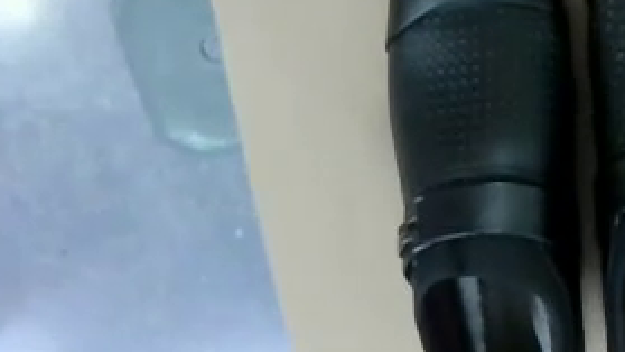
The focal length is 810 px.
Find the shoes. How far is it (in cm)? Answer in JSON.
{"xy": [484, 128], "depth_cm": 33.1}
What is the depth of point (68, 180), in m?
1.65
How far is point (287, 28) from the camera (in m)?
0.41
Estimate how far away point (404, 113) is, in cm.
36.4
